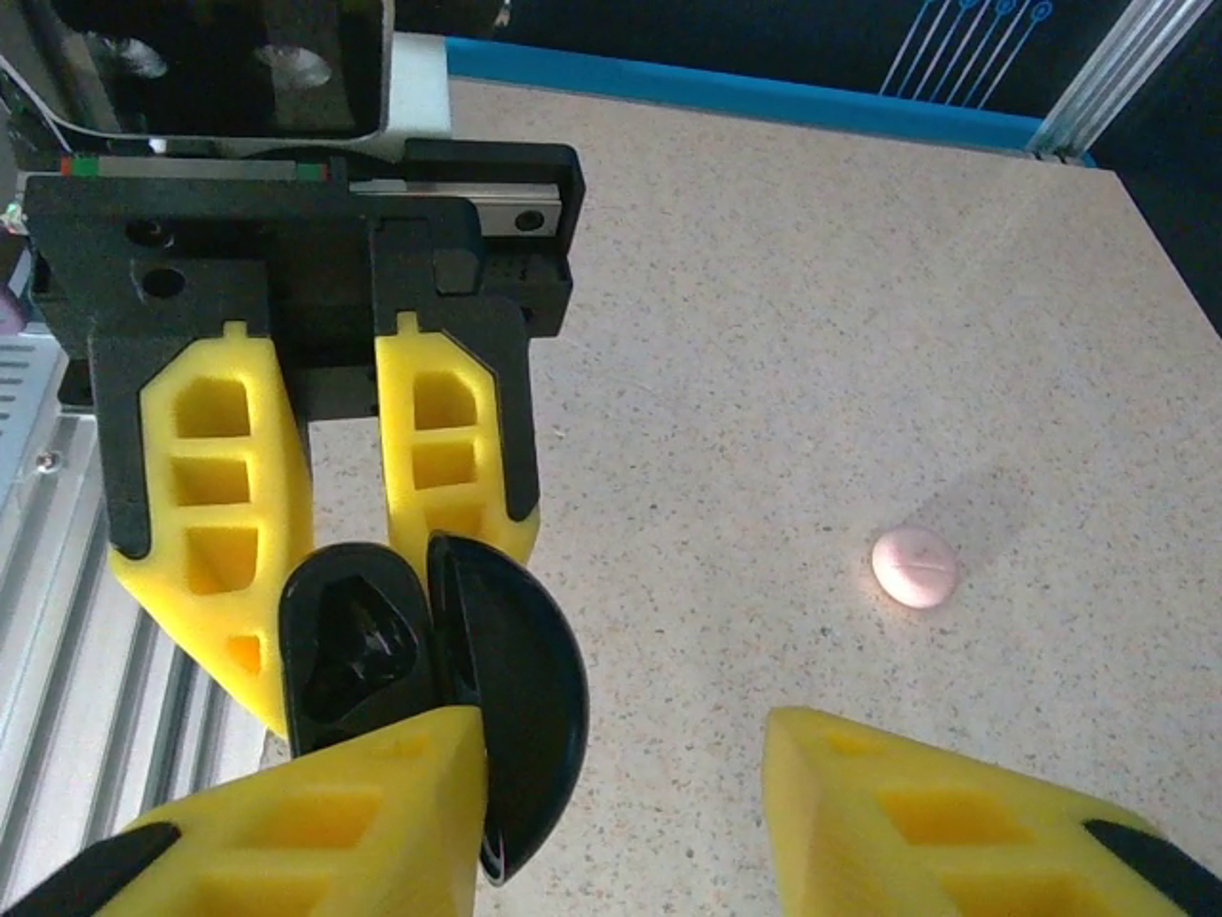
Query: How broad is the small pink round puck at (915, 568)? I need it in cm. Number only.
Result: 4.8
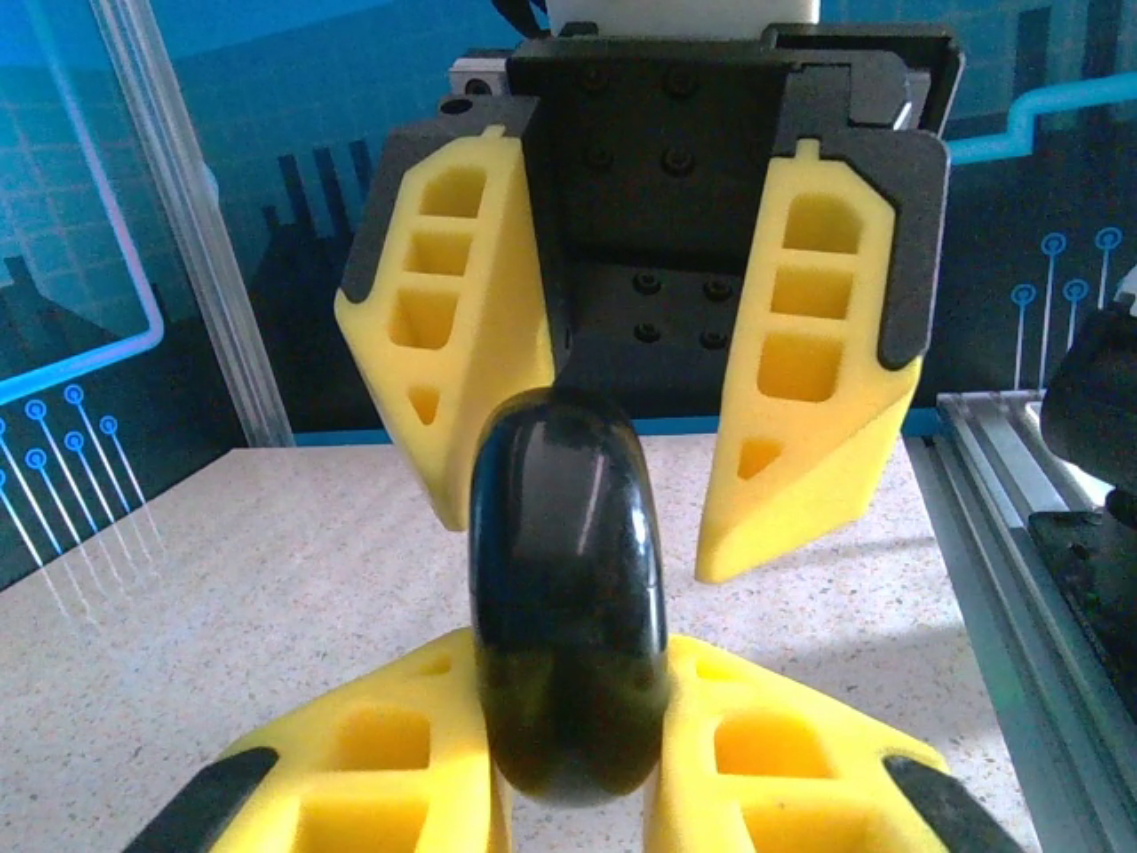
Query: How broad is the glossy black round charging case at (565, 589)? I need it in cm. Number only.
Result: 1.9
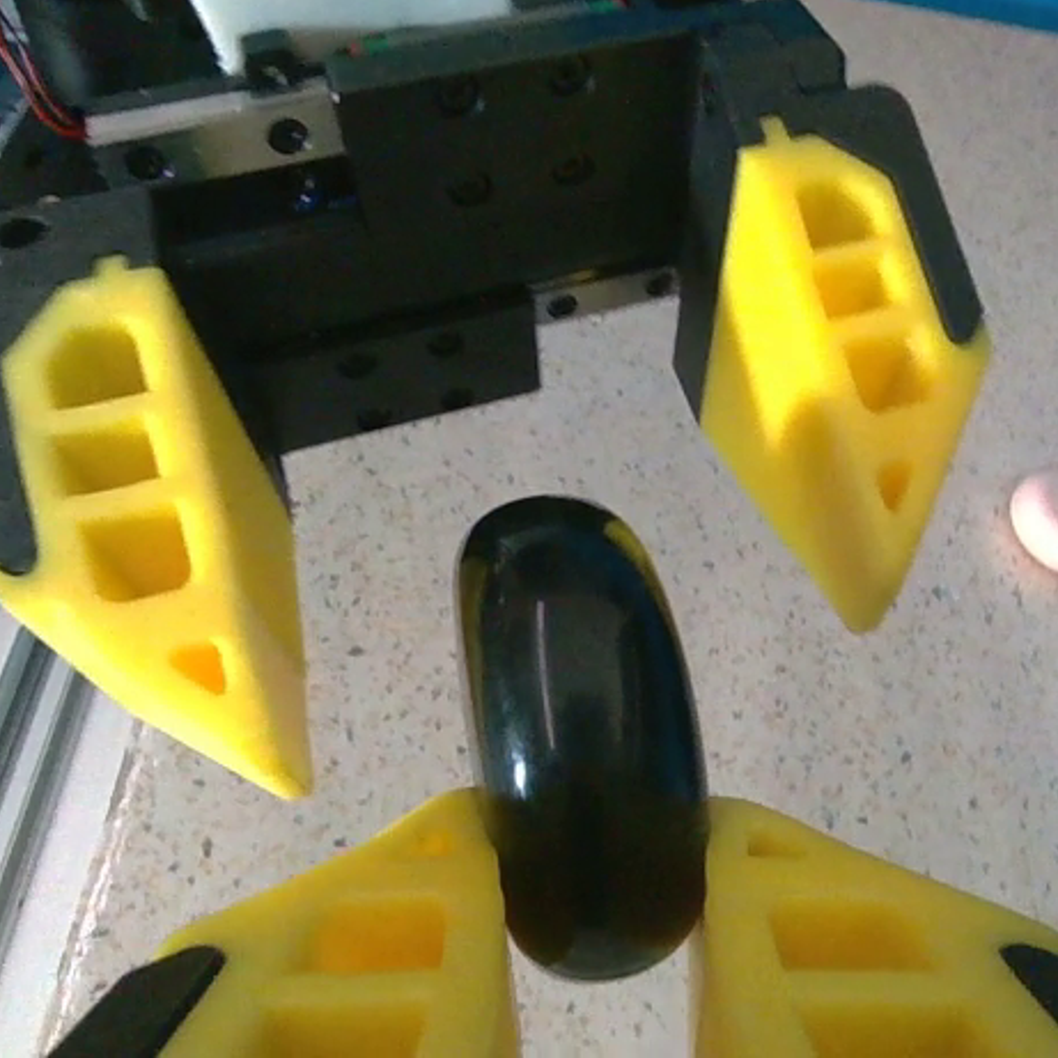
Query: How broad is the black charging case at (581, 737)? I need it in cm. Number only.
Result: 1.9
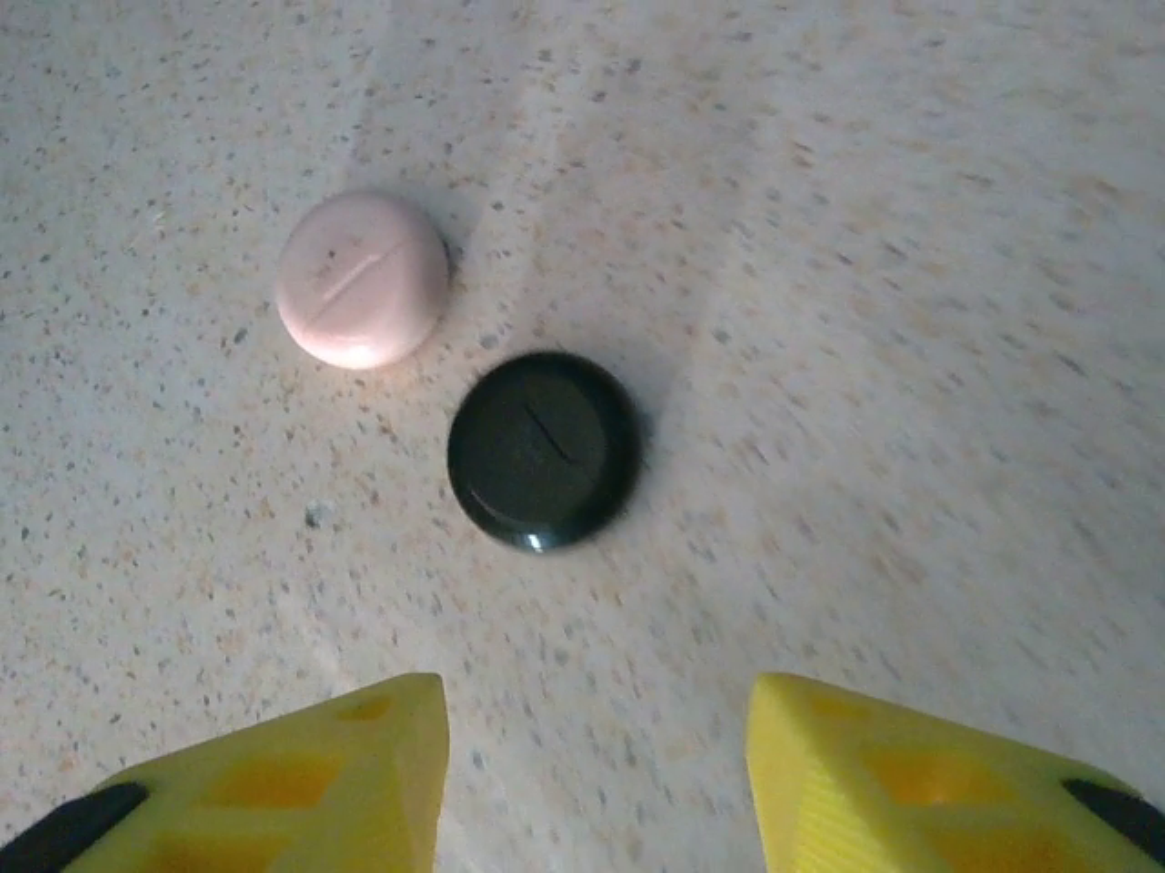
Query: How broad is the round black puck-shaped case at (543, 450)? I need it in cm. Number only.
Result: 4.8
